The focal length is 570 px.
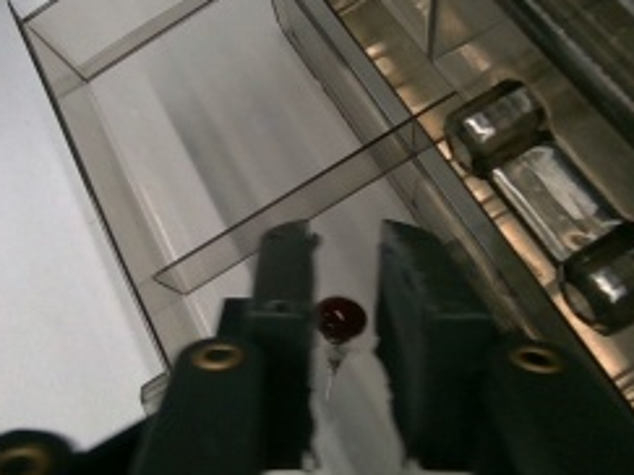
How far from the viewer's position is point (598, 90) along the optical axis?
2.56 inches

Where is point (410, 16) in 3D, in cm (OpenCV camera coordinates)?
(1.6, -3.9, 10.0)

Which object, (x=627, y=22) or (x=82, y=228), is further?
(x=82, y=228)

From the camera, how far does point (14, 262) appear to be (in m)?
0.185

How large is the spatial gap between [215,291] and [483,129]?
11.2 centimetres

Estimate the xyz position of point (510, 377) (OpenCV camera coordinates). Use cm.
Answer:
(2.2, 1.6, 6.7)

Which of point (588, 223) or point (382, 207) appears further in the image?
point (382, 207)

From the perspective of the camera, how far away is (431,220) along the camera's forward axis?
0.522ft

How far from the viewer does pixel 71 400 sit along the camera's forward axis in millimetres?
167

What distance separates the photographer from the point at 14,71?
0.694 ft

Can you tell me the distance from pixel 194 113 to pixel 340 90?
0.051m

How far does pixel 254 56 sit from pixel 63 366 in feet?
0.393

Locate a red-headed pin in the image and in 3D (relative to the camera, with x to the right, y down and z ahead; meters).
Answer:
[340, 319], at (0.004, 0.013, 0.093)

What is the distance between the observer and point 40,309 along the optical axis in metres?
0.178

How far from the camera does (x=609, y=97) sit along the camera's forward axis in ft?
0.211

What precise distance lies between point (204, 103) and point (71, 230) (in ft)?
0.204

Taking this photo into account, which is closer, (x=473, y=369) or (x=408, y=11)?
(x=473, y=369)

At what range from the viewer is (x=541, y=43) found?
0.229 feet
